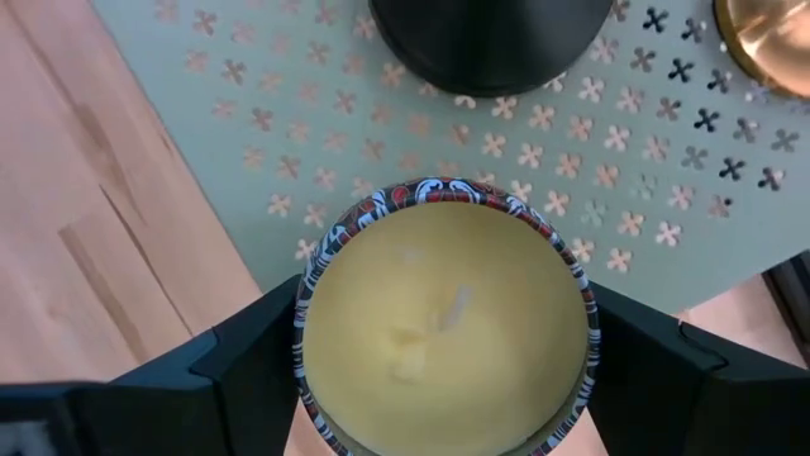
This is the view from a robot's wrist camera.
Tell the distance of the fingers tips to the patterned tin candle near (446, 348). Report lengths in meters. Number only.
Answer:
0.020
